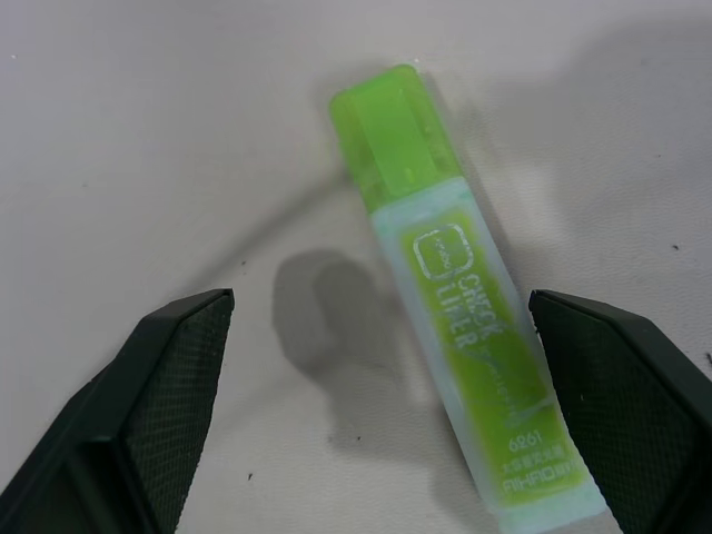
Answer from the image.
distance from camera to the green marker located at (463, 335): 10 centimetres
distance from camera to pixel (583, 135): 11 centimetres
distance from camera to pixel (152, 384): 6 centimetres
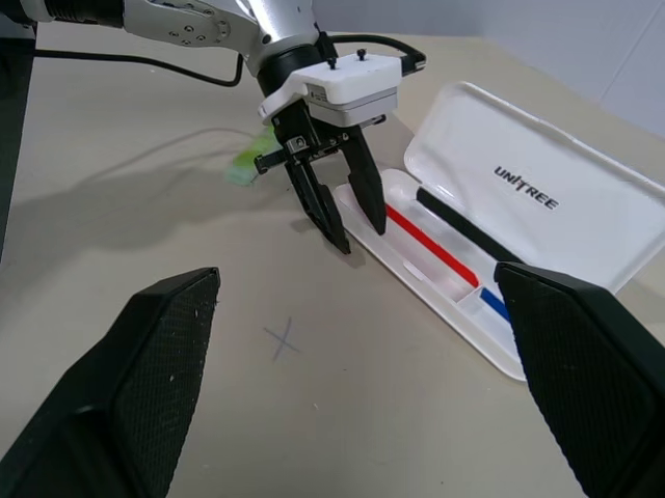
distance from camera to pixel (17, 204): 29 centimetres
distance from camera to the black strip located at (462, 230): 34 centimetres
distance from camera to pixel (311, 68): 23 centimetres
